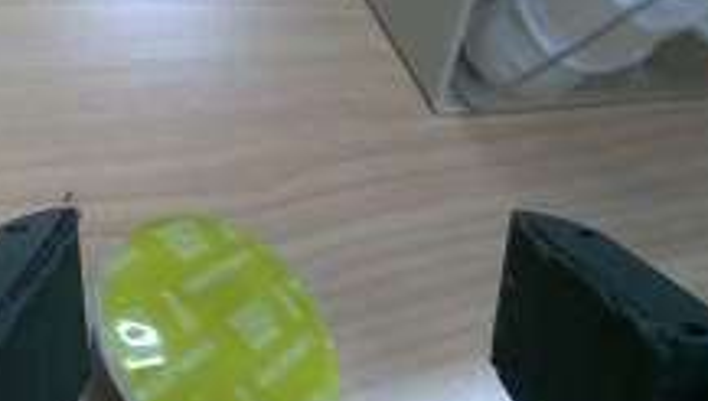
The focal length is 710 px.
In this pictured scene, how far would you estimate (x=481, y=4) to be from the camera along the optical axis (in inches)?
9.03

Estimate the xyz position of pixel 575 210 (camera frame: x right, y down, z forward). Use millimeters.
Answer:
(68, 4, 234)

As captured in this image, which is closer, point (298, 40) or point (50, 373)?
point (50, 373)

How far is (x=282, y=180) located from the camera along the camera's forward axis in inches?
8.19

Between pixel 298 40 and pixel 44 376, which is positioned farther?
pixel 298 40

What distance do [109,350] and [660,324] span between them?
0.08 meters

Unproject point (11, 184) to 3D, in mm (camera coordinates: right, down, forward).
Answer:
(-92, -5, 180)

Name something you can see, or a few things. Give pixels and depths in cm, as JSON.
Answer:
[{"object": "coffee pod", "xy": [216, 347], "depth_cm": 12.6}]

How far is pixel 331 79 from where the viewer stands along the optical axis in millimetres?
245

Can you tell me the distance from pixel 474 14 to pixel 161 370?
0.524 ft

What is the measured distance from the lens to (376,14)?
0.28m

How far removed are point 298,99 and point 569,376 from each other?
15.9cm

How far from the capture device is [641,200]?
24.5 cm

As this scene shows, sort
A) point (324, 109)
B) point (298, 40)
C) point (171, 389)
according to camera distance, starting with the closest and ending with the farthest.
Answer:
1. point (171, 389)
2. point (324, 109)
3. point (298, 40)

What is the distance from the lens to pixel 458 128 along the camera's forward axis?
0.24m

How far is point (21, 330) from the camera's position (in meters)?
0.07

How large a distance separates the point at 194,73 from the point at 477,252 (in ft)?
0.34

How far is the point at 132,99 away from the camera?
214mm
